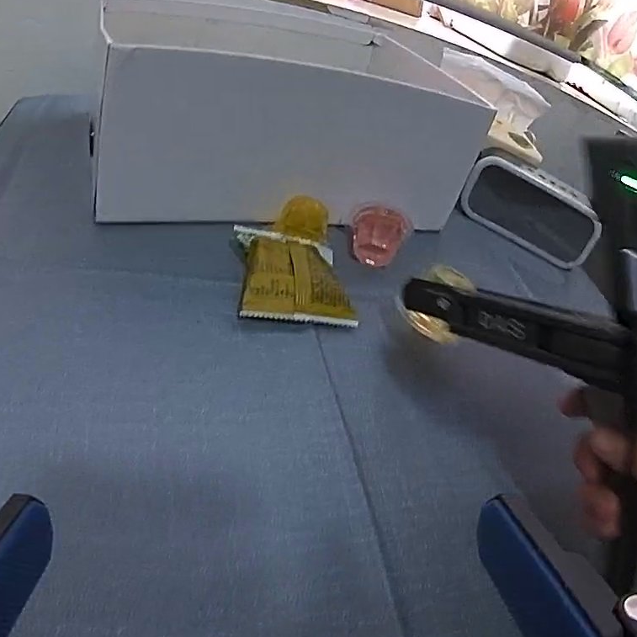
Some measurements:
In terms of distance to the camera, between the orange-yellow jelly cup at pixel (x=301, y=217) and the olive snack packet the larger belongs to the orange-yellow jelly cup.
A gripper closing on the pink jelly cup at pixel (x=377, y=238) needs an opening of about 4 centimetres.
In camera coordinates, the white open box has a depth of 31 centimetres.
Between the pink jelly cup at pixel (x=377, y=238) and the grey-framed speaker, the one that comes first in depth is the pink jelly cup.
